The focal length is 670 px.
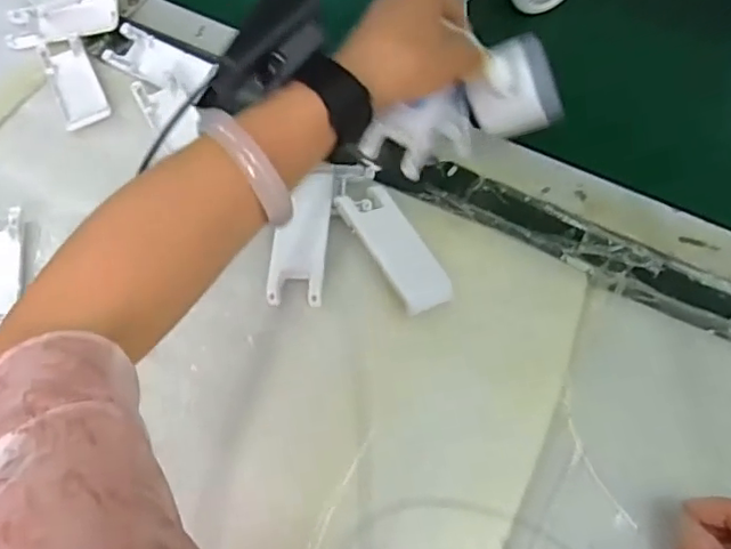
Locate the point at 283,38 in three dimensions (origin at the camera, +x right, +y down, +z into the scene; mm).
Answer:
(-43, -122, 336)

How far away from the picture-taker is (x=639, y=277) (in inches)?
19.24

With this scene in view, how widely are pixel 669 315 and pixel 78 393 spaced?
38.6 centimetres

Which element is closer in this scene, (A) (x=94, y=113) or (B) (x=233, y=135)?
(B) (x=233, y=135)

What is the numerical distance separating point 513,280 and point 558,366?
0.064 meters

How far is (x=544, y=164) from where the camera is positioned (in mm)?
524

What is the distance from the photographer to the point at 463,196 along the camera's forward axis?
51.9 cm

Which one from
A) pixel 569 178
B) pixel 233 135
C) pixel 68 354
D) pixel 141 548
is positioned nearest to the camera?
pixel 141 548

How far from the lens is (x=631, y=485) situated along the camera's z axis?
42.1 cm

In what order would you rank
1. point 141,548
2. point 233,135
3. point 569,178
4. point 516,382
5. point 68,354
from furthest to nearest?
point 569,178 → point 516,382 → point 233,135 → point 68,354 → point 141,548

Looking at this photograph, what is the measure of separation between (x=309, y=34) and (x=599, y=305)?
26.9 cm

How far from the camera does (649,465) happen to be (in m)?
0.425

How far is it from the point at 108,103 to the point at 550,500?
1.466ft

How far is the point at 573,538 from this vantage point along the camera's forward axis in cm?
40.5

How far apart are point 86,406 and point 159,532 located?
0.055 metres

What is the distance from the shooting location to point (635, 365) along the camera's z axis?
0.453 meters

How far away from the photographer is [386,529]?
393 millimetres

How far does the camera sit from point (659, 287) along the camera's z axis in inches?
19.11

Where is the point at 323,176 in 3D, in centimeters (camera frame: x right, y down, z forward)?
(-3.3, -7.3, 49.1)

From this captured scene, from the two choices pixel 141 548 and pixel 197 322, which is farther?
pixel 197 322

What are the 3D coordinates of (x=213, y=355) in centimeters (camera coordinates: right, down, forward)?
(-10.5, 5.5, 44.9)

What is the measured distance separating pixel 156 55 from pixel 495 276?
13.77 inches

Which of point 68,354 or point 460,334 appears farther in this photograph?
point 460,334
